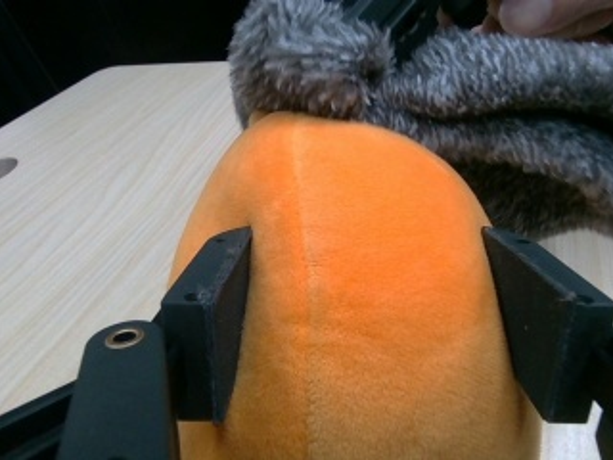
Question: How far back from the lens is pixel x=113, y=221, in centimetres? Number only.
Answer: 30.0

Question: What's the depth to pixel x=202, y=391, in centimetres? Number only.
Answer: 6.8

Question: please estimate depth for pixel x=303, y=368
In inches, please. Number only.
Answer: 2.7

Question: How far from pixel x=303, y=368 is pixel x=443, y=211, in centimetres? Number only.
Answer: 4.3

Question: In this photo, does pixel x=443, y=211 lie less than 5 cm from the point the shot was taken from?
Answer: No

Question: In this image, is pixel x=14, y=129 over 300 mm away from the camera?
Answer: Yes

